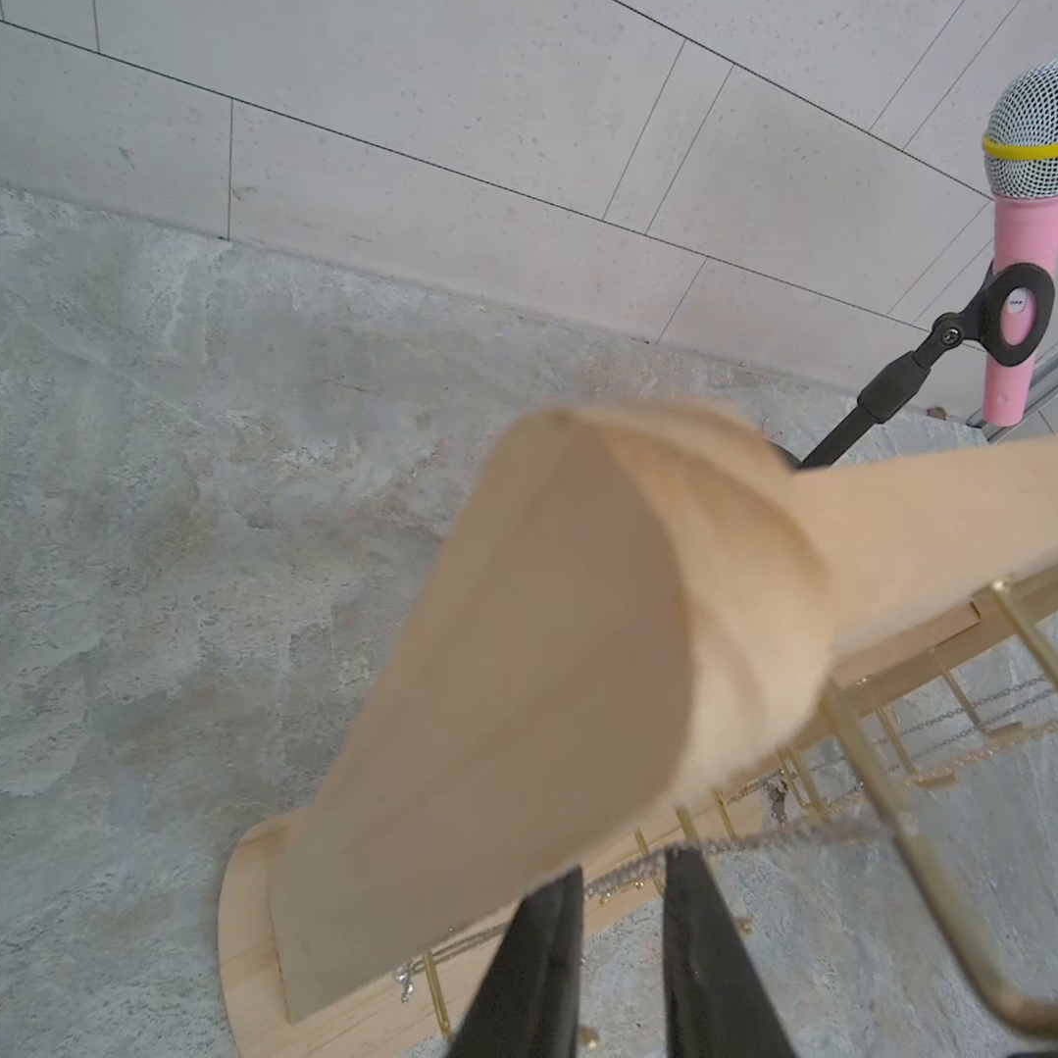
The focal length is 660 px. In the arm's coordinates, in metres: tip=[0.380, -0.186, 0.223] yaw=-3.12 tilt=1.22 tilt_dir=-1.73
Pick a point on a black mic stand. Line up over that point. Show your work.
Black mic stand: at (897, 381)
Going straight down, the gripper lands at: (370, 1006)
Error right in the image ~ 0.216 m
Error up in the image ~ 0.285 m
Image right, in the arm's axes = (cos(yaw), sin(yaw)) = (cos(-3.12), sin(-3.12)) = (-1.000, -0.022)
Image up, in the arm's axes = (-sin(yaw), cos(yaw)) = (0.022, -1.000)
Move = error right * image right + error up * image up = 0.216 * (-1.000, -0.022) + 0.285 * (0.022, -1.000) = (-0.210, -0.290) m
Goal = tip + move = (0.380, -0.186) + (-0.210, -0.290) = (0.170, -0.476) m
Distance to move = sqrt((-0.210)**2 + (-0.290)**2) = 0.358 m
Lined up before the move (within 0.02 m)? 0.358 >= 0.02, so no
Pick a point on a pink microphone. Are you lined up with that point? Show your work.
Pink microphone: at (1047, 128)
Going straight down, the gripper lands at: (370, 1006)
Error right in the image ~ 0.173 m
Error up in the image ~ 0.279 m
Image right, in the arm's axes = (cos(yaw), sin(yaw)) = (cos(-3.12), sin(-3.12)) = (-1.000, -0.022)
Image up, in the arm's axes = (-sin(yaw), cos(yaw)) = (0.022, -1.000)
Move = error right * image right + error up * image up = 0.173 * (-1.000, -0.022) + 0.279 * (0.022, -1.000) = (-0.167, -0.283) m
Goal = tip + move = (0.380, -0.186) + (-0.167, -0.283) = (0.213, -0.469) m
Distance to move = sqrt((-0.167)**2 + (-0.283)**2) = 0.329 m
Lined up (within 0.02 m)? 0.329 >= 0.02, so no
